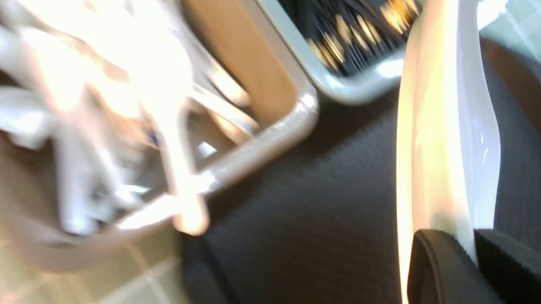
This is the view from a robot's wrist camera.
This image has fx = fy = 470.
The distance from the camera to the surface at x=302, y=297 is 400mm.
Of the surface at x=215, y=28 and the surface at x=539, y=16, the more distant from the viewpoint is the surface at x=539, y=16.
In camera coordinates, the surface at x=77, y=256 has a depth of 301mm.
